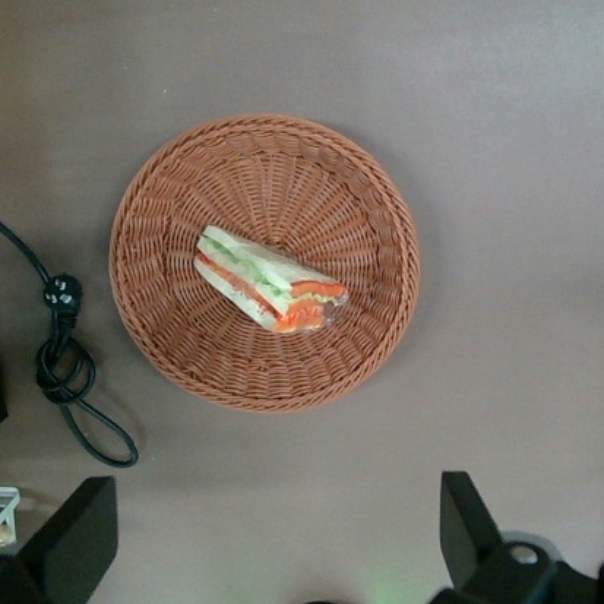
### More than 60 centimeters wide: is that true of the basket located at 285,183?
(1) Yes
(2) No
2

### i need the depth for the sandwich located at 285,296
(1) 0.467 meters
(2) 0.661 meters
1

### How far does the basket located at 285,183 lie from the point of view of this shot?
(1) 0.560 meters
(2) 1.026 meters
1

